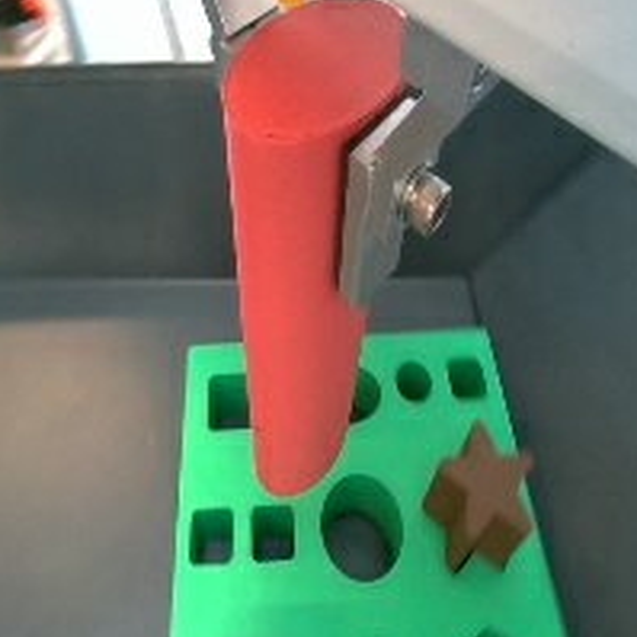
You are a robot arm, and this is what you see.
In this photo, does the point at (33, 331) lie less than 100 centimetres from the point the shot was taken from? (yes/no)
Yes.
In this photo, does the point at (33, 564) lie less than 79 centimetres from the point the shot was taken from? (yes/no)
Yes.
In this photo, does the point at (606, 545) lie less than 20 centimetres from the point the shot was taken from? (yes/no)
No.
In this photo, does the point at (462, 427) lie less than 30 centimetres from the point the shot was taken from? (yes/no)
No.
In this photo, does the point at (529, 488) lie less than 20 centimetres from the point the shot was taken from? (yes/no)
No.
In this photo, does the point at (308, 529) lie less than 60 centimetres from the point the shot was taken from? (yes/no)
Yes.
